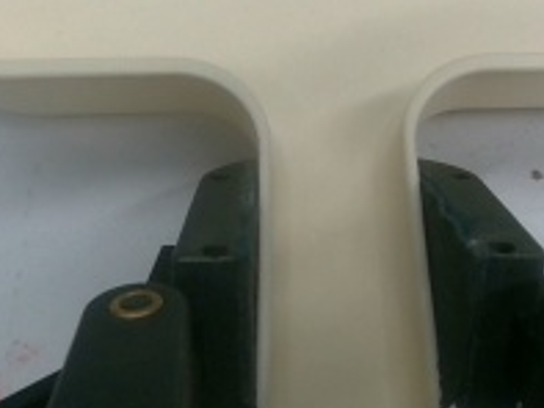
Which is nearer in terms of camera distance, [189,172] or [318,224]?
[318,224]

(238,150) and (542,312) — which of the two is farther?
(238,150)

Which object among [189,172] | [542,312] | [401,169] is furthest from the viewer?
[189,172]

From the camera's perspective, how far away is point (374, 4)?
121mm

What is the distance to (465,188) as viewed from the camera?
0.283 feet

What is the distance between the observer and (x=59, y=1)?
12.5 cm

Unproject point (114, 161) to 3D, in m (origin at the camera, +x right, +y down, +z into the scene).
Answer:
(-0.032, -0.009, 0.127)

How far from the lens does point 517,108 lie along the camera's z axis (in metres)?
0.121

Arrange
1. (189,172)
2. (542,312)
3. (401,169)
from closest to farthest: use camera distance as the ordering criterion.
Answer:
(542,312), (401,169), (189,172)

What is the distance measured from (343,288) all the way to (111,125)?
0.062 meters

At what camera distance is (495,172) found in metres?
0.122

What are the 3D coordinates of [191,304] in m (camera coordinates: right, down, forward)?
(-0.009, 0.012, 0.068)

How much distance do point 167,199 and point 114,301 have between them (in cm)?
6.1

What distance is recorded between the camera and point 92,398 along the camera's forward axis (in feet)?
0.167

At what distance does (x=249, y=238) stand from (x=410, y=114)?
0.039 metres

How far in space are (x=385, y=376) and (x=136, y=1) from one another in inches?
3.44

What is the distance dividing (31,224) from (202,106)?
0.148 feet

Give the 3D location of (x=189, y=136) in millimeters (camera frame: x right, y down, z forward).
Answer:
(-17, -14, 125)

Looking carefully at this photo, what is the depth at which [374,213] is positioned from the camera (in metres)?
0.104

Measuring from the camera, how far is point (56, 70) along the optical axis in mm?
96

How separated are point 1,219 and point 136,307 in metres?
0.073

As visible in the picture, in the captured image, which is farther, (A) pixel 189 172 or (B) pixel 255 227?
(A) pixel 189 172

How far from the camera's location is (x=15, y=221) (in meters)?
0.124
